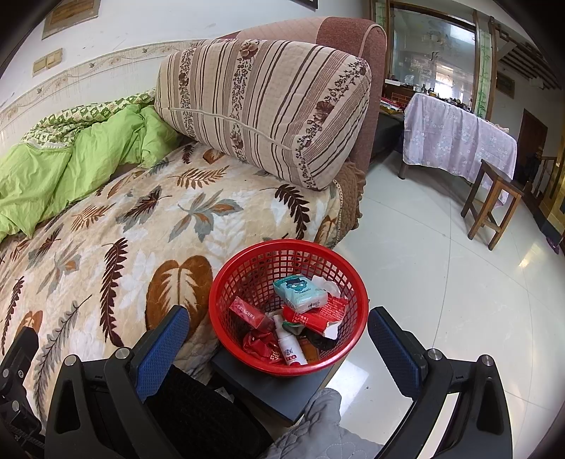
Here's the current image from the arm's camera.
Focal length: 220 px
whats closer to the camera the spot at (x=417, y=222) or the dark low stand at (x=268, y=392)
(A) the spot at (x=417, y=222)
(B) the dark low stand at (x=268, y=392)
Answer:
B
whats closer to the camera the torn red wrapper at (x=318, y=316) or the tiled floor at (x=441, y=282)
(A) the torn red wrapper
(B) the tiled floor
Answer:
A
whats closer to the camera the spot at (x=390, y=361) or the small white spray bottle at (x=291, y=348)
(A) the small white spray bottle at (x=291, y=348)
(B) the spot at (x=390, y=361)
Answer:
B
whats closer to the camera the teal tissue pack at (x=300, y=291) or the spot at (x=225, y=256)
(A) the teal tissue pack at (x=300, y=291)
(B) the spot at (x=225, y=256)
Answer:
A
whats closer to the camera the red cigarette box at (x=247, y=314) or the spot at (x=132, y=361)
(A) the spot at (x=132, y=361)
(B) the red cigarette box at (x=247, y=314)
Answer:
A
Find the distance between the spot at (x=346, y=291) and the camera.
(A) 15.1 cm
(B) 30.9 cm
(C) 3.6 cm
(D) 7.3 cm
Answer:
B
